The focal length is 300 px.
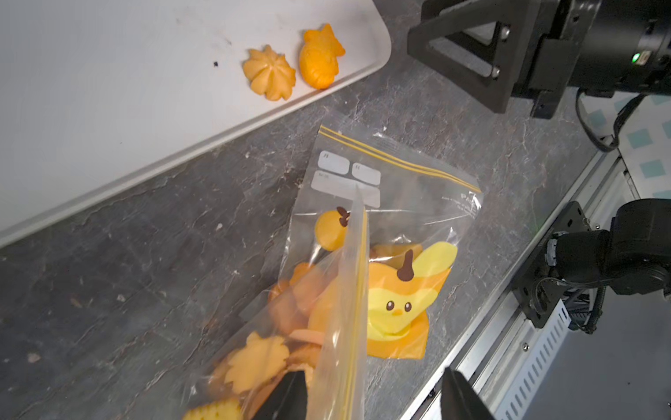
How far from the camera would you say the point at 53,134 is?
0.21 metres

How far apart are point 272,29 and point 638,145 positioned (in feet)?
2.08

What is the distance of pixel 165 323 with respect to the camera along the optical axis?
0.690 feet

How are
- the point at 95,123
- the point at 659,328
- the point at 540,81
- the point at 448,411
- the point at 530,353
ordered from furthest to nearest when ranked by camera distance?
the point at 659,328 > the point at 530,353 > the point at 95,123 > the point at 540,81 > the point at 448,411

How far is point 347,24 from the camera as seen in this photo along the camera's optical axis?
1.008 ft

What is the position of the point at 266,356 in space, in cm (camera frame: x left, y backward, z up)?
(4.4, -19.9, -9.1)

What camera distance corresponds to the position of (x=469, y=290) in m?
0.31

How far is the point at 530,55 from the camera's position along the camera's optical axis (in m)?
0.17

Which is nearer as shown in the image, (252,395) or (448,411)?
(448,411)

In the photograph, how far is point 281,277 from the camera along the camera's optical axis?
23.5cm

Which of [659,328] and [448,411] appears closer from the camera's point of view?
[448,411]

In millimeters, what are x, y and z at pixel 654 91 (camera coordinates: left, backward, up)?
(-202, -166, 71)

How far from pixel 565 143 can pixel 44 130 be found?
0.59 meters

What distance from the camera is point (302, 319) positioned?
20.3 centimetres

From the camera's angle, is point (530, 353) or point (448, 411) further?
point (530, 353)

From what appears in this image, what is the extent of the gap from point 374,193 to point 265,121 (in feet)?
0.35

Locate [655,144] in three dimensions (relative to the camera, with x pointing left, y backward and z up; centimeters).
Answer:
(-55.7, -45.3, 10.7)

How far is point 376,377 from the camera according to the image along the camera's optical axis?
0.26 meters

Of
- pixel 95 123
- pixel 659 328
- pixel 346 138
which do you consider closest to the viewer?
pixel 95 123

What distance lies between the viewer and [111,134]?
8.54 inches

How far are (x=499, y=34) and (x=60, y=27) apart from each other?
27.8cm

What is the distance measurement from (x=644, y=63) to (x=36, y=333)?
15.10 inches

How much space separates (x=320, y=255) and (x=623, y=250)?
310mm
